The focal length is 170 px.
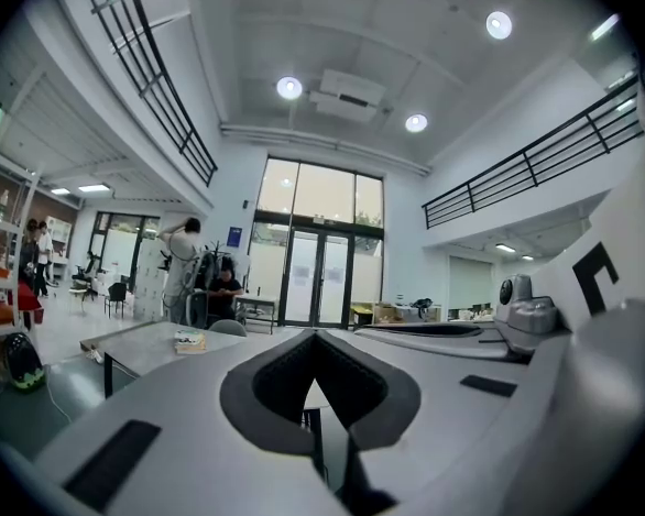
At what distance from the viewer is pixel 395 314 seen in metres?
3.636

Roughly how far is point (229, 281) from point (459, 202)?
17.531 ft

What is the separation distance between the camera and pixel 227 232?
3.233 meters

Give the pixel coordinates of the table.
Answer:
(139,349)

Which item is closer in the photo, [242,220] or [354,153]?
[242,220]

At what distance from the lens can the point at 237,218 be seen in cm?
332.5

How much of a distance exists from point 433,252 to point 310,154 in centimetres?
444.5

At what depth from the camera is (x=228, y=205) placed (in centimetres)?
328.5

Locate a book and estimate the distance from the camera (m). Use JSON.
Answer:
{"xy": [189, 342], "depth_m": 0.685}

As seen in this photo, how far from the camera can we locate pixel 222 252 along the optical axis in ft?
10.072

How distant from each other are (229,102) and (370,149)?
12.352 ft

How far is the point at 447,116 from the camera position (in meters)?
2.745

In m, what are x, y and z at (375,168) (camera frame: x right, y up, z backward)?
(1.560, 2.546, -4.304)

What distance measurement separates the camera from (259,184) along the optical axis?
3535mm

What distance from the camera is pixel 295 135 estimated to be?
3485mm

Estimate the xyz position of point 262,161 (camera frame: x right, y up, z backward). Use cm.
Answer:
(-148.5, 241.7, -360.1)

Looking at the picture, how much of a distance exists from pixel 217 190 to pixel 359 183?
375.4 centimetres

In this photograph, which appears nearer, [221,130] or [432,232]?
[221,130]
